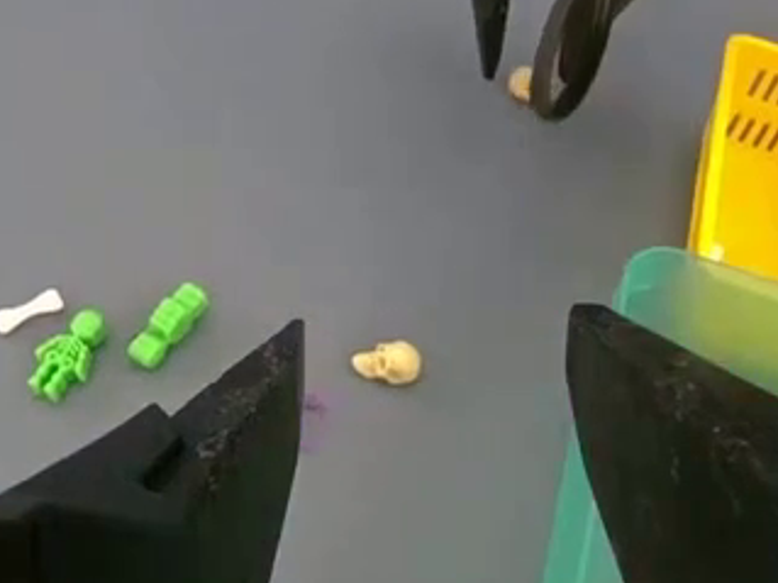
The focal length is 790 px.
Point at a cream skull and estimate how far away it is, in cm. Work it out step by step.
Pixel: (384, 364)
Endpoints: (352, 363), (420, 363)
Size in the image = 420 − 352 = 68 px
Real size ≈ 2.5 cm
Depth = focal length × real size / size in the image = 790 × 2.5 / 68 = 29.0 cm
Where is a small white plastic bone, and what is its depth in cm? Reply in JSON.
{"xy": [10, 318], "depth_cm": 29.6}
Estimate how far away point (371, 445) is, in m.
0.281
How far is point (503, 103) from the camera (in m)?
0.404
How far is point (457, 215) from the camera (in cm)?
35.3
